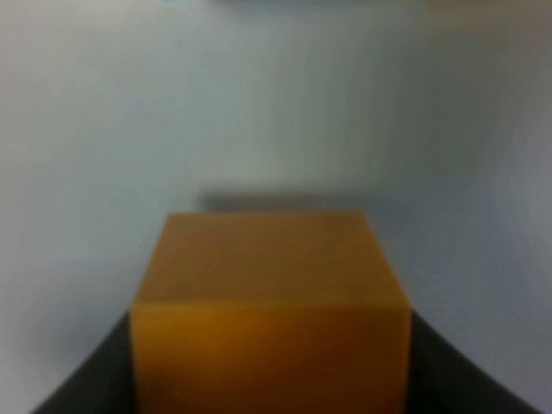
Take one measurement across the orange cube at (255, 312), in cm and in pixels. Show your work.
Real span ~ 4.6 cm
Endpoints: (131, 312), (410, 312)
Span in pixels = 410 - 131 = 279 px
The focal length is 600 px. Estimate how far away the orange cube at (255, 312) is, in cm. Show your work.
Depth = focal length * real span / span in pixels = 600 * 4.6 / 279 = 9.9 cm
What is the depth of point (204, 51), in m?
0.134
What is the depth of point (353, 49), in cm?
13.4
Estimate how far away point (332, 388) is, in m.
0.102
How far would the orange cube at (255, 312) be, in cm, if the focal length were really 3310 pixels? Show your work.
Depth = focal length * real span / span in pixels = 3310 * 4.6 / 279 = 54.6 cm
